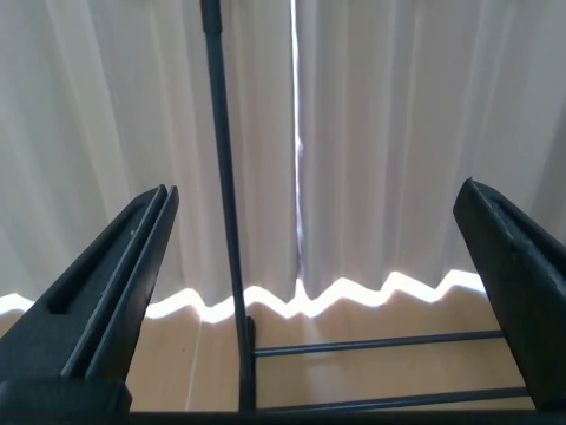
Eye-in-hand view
From where the picture was taken, point (38, 121) is about 85 cm away.
Between point (224, 293) and point (8, 319), the distance is 63 cm.
The depth of point (177, 158) is 90 cm.
Looking at point (22, 60) and point (305, 357), the one further back is point (305, 357).
Comparing point (224, 293) with point (504, 73), the nearer to the camera is point (504, 73).
The distance from the camera to point (8, 319) is 110 cm.
